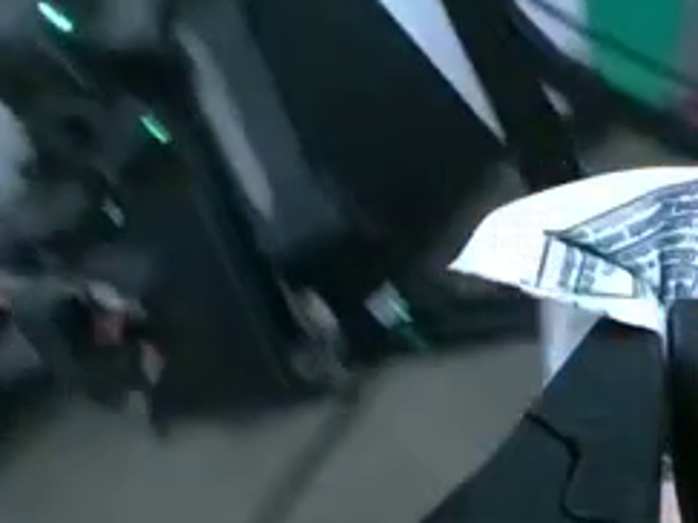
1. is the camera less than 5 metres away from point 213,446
Yes.
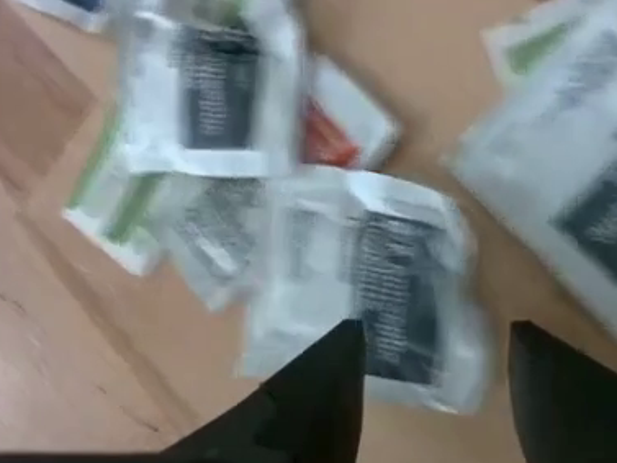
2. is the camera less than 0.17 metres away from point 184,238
Yes.
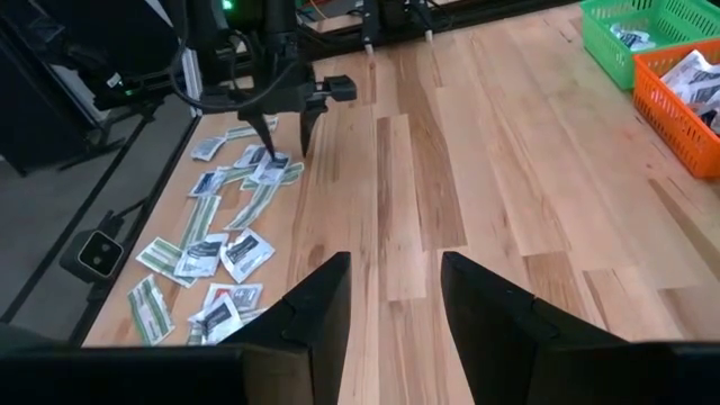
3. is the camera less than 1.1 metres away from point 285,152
Yes.
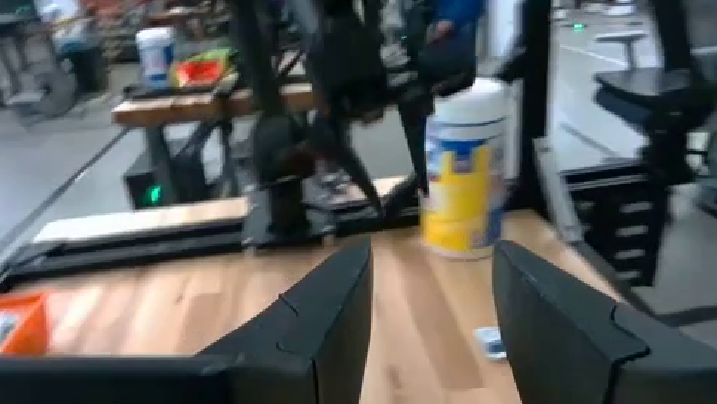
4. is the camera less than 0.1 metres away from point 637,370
Yes.
